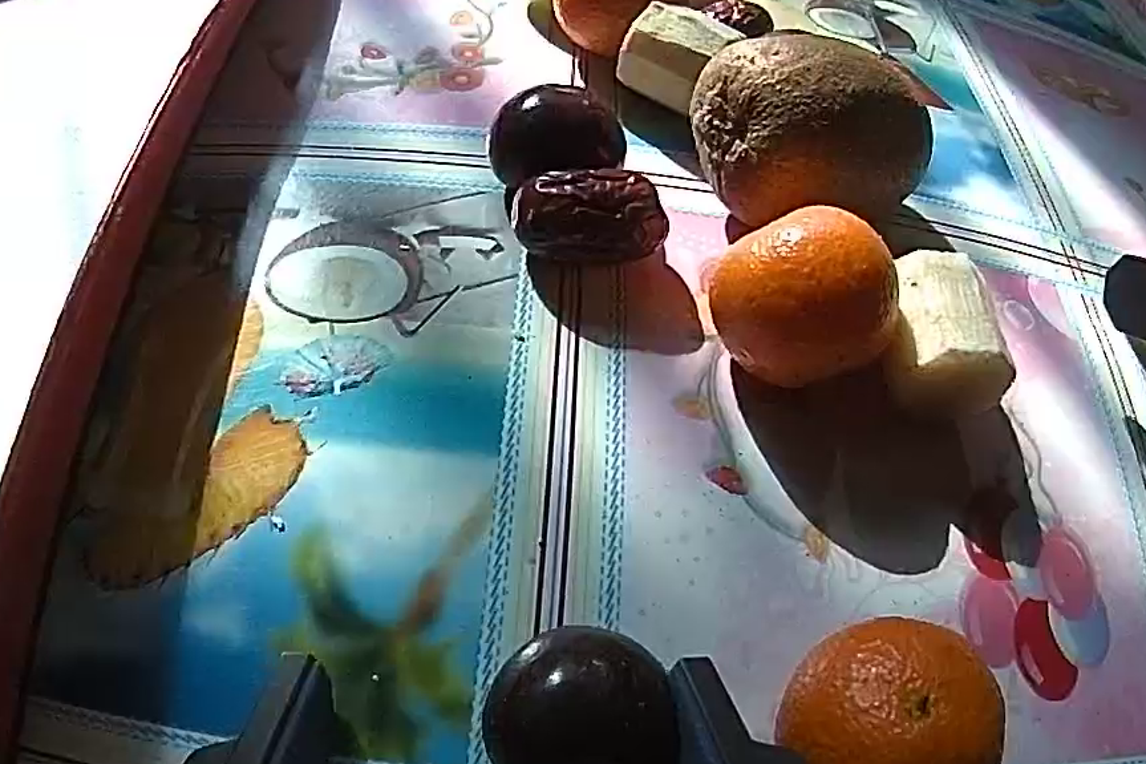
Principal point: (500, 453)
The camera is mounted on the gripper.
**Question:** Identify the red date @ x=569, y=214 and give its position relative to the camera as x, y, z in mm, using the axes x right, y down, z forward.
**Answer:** [14, -50, 158]

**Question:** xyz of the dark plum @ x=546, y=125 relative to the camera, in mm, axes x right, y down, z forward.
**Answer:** [11, -73, 166]

